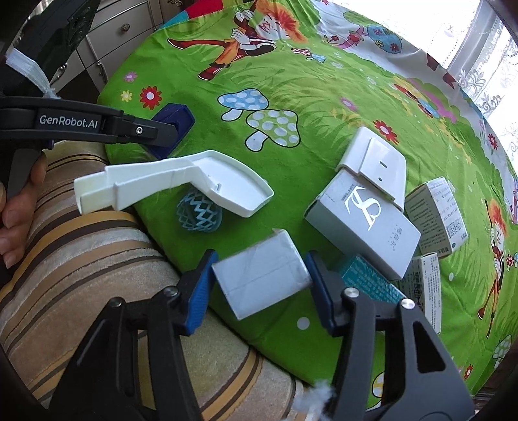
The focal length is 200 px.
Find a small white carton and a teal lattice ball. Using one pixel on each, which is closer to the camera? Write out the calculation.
Small white carton: at (259, 274), depth ~ 9.6 cm
Teal lattice ball: at (198, 211), depth ~ 12.2 cm
Comparison: 9.6 < 12.2
Closer to the camera: small white carton
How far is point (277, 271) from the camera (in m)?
0.097
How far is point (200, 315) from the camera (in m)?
0.076
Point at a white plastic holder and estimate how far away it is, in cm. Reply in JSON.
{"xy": [378, 162], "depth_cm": 13.5}
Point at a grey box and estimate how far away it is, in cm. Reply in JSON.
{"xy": [362, 226], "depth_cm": 11.5}
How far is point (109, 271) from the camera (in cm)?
9.2
